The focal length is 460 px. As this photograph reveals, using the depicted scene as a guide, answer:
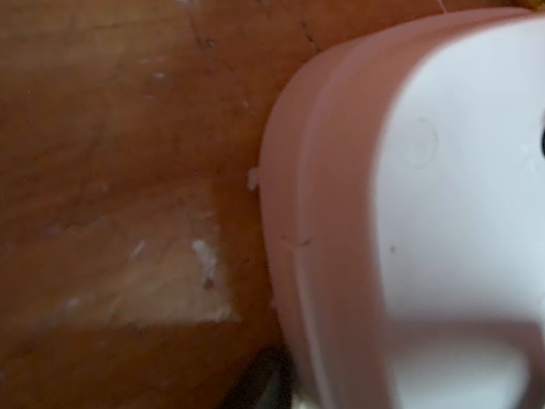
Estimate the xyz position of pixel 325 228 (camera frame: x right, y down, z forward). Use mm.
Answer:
(9, 4, 80)

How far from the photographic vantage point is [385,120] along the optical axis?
2.71 inches

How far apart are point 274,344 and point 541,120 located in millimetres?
70

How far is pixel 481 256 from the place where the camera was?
0.080 meters

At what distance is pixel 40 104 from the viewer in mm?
84

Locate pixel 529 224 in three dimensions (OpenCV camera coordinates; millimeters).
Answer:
(50, 5, 84)

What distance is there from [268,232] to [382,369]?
0.110 ft

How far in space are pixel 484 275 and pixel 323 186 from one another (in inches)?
1.30

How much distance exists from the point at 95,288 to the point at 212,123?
3.1 cm

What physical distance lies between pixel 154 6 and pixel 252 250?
0.047 meters

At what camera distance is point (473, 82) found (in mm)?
73

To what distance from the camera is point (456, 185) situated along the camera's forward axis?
0.247 feet

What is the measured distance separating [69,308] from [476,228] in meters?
0.067

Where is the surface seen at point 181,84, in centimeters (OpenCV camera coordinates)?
(-1.5, -2.1, 9.1)

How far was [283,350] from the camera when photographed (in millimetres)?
107

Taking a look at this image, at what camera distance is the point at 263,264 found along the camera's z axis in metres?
0.104

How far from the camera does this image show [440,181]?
0.074 metres

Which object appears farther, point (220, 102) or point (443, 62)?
point (220, 102)

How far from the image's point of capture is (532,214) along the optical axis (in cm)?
8.4

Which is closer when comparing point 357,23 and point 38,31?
point 38,31

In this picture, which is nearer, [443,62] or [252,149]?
[443,62]
